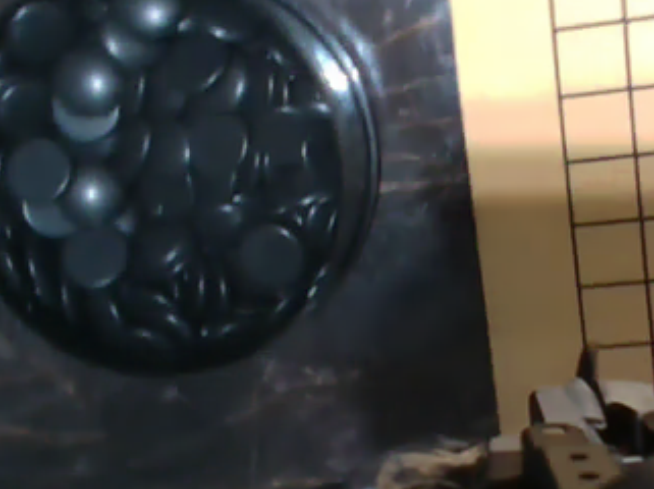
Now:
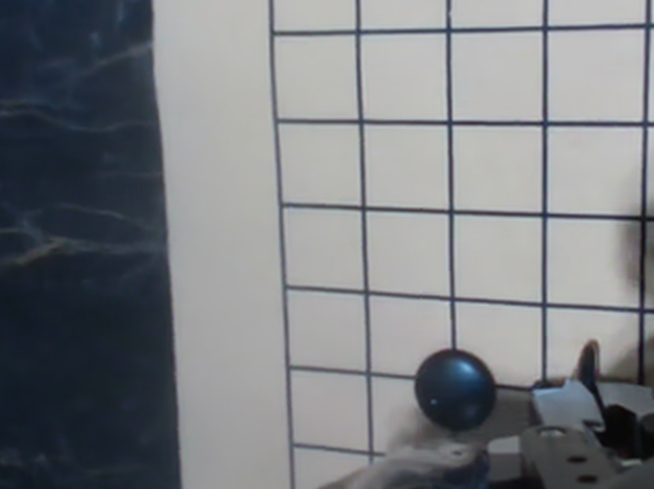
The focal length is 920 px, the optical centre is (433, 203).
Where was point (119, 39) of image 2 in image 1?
[466, 417]
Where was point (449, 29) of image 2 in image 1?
out of view
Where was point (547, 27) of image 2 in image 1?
out of view
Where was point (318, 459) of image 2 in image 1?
out of view
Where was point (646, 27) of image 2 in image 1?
out of view
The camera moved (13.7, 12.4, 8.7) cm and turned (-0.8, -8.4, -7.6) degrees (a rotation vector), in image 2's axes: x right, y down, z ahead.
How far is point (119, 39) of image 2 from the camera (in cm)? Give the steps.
Match in image 1: (466, 417)
Lens distortion: small
Corrected for the turn = (466, 417) rotated by (0.8, 8.4, 7.6) degrees = (574, 418)
Parallax in x = 574 − 119 = 455 px
Pixels from centre = 574 − 433 = 141 px
Depth = (focal length × move right − pixels from centre × move ahead) ÷ parallax = (920 × 13.7 − 141 × 8.7) ÷ 455 = (12604 − 1226.7) ÷ 455 = 11377.3 ÷ 455 = 25.0 cm
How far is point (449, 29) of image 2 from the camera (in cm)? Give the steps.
Match in image 1: out of view, so can't triangulate
Depth by eye ≈ 22.6 cm
